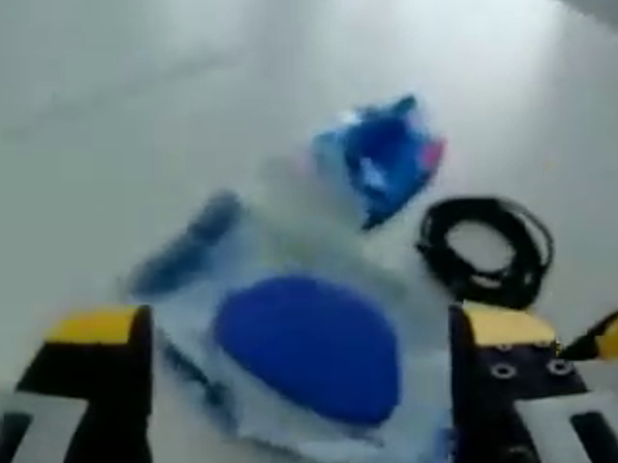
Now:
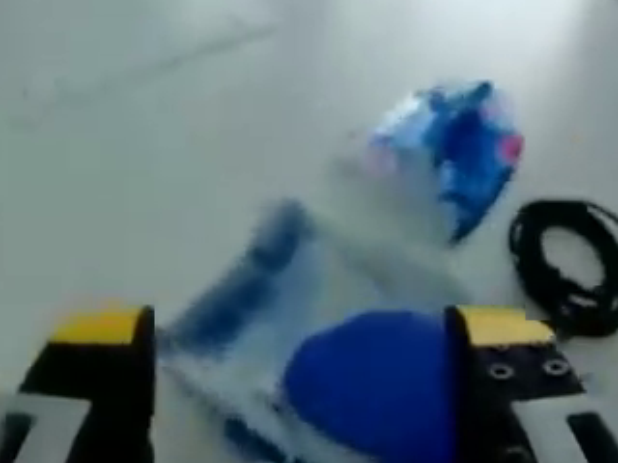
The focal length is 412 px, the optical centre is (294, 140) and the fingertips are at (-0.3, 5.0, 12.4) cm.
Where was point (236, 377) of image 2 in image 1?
[175, 319]
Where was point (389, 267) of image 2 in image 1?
[309, 245]
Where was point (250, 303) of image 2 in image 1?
[189, 266]
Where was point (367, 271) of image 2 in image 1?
[291, 247]
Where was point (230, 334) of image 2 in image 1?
[172, 288]
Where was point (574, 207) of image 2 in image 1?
[487, 203]
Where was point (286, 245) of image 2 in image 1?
[221, 224]
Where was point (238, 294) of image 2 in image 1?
[179, 258]
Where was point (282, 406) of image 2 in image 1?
[209, 342]
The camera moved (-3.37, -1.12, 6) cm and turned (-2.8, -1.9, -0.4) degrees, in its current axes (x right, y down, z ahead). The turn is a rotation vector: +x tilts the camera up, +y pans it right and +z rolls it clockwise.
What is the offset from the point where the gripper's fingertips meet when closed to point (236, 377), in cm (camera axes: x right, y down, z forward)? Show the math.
Match in image 1: (175, 319)
Lens distortion: too large to triangulate
Depth ≈ 14.9 cm
Right of the camera ≈ -2.4 cm
Down from the camera ≈ 9.8 cm
Offset = (right, down, depth) - fingertips = (-2.4, 9.8, 14.9) - (-0.3, 5.0, 12.4) = (-2.1, 4.8, 2.5) cm
Between the fingers? no
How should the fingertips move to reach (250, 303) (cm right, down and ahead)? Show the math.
Match in image 1: (189, 266)
Lens distortion: small
Without the rotation = (189, 266) rotated by (2.8, 1.9, 0.4) degrees = (204, 243)
Shift in y = 243 - 303 = -60 px
Pixels from centre = 243 - 140 = 103 px
Depth = (focal length · move down - pixels from centre · move ahead) / shift = (412 · (-1.12) - 103 · 6) / (-60) = (-461.44 - 618) / (-60) = -1079.44 / (-60) = 18.0 cm
Right of the camera ≈ -2.1 cm
Down from the camera ≈ 7.6 cm
Offset = (right, down, depth) - fingertips = (-2.1, 7.6, 18.0) - (-0.3, 5.0, 12.4) = (-1.8, 2.6, 5.6) cm
Between the fingers? no
